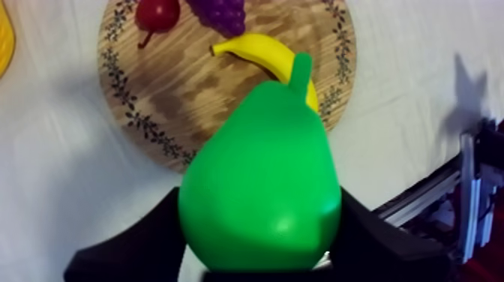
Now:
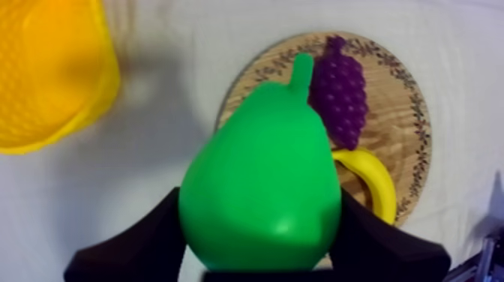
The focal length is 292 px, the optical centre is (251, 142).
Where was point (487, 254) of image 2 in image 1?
[468, 154]
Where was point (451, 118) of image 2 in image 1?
out of view
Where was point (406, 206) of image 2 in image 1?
[338, 96]
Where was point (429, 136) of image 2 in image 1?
[345, 12]
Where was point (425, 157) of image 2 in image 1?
[347, 36]
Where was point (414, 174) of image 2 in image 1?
[337, 57]
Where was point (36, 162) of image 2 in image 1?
out of view
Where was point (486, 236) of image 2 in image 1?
[462, 132]
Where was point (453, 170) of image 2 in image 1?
[393, 52]
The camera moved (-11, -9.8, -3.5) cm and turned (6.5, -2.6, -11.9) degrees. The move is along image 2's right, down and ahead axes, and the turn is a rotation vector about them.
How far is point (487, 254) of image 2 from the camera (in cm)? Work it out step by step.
Match in image 1: (468, 154)
Lens distortion: too large to triangulate
Estimated depth ≈ 48.3 cm
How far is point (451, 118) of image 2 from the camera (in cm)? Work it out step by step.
Match in image 1: out of view, so can't triangulate
Estimated depth ≈ 42.8 cm
